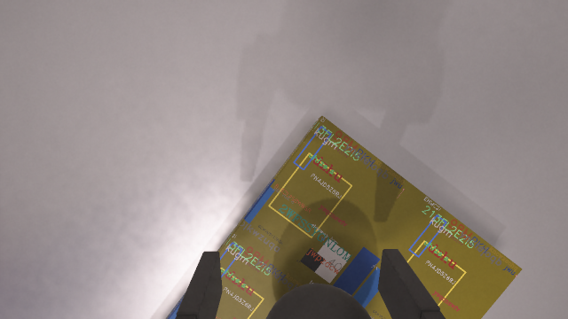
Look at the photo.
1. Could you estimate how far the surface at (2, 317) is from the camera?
17 cm
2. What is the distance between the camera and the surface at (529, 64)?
16 cm
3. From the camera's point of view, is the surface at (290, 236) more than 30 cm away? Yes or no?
No
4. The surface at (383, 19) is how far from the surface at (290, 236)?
14 cm
